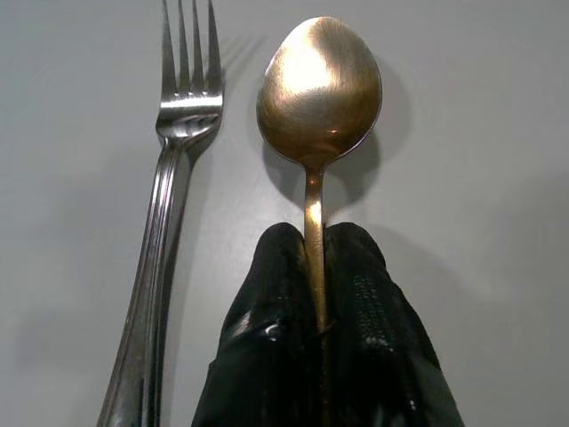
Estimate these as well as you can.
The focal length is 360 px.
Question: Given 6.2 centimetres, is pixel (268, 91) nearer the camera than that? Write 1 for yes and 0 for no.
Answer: 0

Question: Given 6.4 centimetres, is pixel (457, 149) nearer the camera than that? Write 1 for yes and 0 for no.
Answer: 0

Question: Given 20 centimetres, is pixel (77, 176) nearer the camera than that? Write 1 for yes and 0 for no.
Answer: 1

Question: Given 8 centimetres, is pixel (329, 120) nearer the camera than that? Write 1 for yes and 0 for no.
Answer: 0

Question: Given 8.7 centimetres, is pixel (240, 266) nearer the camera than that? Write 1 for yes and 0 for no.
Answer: 0

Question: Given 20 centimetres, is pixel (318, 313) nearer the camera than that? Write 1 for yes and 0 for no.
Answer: 1

